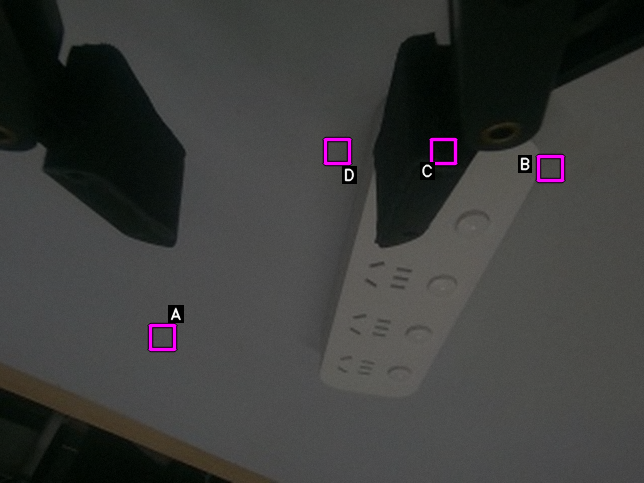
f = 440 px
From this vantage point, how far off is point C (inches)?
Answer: 2.7 inches
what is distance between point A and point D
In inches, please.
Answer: 8.7 inches
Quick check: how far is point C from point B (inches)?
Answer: 6.7 inches
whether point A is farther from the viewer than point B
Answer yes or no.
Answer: yes
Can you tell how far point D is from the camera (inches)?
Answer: 8.7 inches
